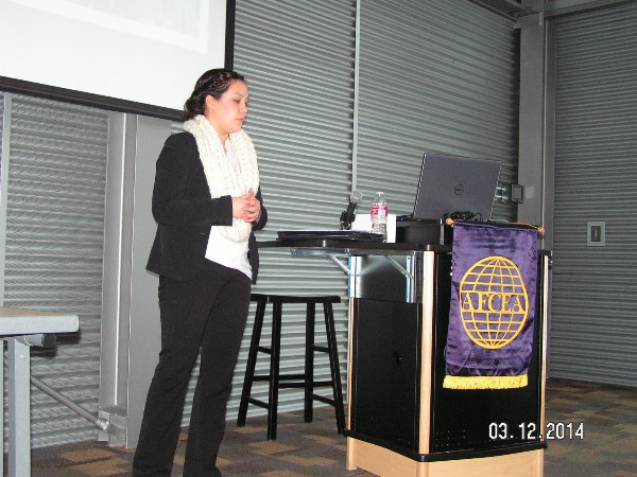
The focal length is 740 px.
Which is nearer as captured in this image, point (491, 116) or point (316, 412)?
point (316, 412)

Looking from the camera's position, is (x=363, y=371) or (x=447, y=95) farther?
(x=447, y=95)

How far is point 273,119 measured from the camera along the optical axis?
4289mm

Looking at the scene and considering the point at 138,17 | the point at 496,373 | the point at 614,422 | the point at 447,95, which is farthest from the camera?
the point at 447,95

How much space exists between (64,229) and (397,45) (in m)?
2.76

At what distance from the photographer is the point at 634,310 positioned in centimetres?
564

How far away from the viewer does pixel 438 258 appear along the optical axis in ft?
8.61

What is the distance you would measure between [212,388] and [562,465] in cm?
165

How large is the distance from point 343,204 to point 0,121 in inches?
86.1

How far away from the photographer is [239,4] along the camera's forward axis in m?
4.10

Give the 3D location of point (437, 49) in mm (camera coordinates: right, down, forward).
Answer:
(886, -1407, 5492)

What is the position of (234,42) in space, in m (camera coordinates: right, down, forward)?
(-0.43, -1.01, 3.80)

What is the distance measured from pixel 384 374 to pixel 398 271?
39 cm

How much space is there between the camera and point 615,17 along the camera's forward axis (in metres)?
5.90

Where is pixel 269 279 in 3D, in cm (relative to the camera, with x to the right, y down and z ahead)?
(-28, 24, 426)

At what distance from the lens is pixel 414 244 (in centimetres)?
257

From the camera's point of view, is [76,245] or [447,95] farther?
[447,95]

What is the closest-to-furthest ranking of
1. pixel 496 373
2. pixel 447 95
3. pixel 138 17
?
pixel 496 373, pixel 138 17, pixel 447 95

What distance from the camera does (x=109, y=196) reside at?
3.51 metres

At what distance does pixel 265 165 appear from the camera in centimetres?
424

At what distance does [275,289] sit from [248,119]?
3.25 ft

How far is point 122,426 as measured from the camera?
332 cm

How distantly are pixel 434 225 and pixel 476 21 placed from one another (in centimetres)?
370
